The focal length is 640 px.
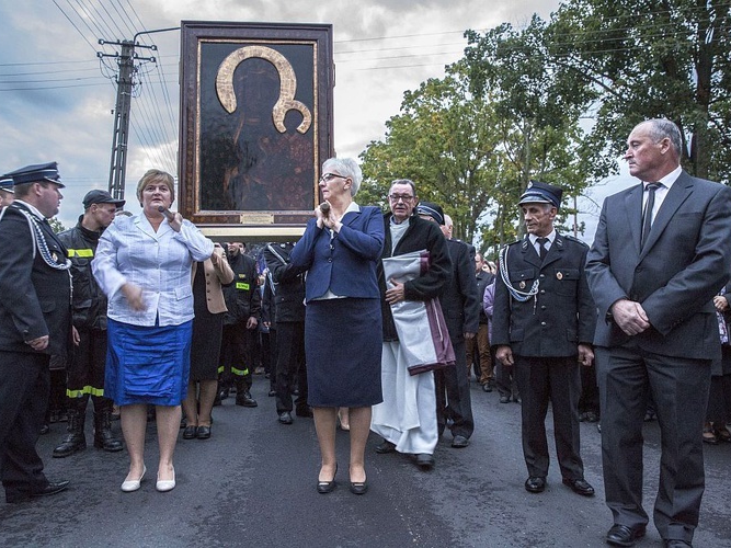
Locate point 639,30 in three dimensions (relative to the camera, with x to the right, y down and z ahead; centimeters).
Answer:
(540, -481, 1271)

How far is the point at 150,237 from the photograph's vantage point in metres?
4.30

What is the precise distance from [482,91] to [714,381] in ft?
38.4

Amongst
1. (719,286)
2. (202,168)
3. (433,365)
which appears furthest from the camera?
(202,168)

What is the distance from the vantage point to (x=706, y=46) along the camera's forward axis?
40.5 feet

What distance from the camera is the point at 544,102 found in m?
15.1

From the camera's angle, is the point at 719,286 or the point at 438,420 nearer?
the point at 719,286

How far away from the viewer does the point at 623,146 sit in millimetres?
13556

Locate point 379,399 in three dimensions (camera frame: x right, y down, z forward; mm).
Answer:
(94, 833, 4266)

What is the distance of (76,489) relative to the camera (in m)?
4.31

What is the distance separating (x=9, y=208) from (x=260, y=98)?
308 cm

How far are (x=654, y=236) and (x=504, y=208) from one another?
95.6 feet

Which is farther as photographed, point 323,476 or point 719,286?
point 323,476

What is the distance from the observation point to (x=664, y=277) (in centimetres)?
339

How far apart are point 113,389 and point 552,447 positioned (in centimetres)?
367

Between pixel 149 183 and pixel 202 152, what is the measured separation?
2.00 m

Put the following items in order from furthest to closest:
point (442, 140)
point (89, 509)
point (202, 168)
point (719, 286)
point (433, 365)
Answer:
point (442, 140) → point (202, 168) → point (433, 365) → point (89, 509) → point (719, 286)

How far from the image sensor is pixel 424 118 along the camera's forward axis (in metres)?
30.6

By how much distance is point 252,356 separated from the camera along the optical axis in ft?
31.6

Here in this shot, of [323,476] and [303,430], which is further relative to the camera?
[303,430]

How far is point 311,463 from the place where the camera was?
16.3 ft

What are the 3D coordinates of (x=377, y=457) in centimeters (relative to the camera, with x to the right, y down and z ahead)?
(10, 149, 524)

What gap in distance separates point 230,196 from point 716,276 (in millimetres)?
4447
